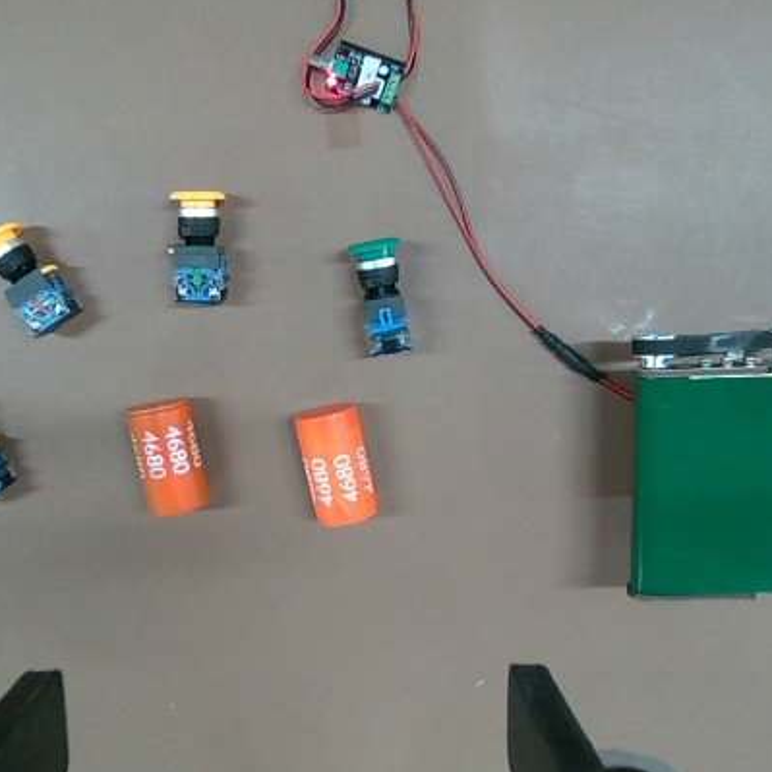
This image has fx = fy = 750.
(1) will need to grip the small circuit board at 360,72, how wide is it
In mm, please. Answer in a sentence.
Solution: The true width of the small circuit board at 360,72 is 33 millimeters.
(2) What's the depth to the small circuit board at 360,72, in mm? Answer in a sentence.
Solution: Seen from the camera, the small circuit board at 360,72 lies at a depth of 515 millimeters.
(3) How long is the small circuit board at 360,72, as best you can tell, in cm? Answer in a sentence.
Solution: In the real world, the longest dimension of the small circuit board at 360,72 is about 5.1 centimeters.
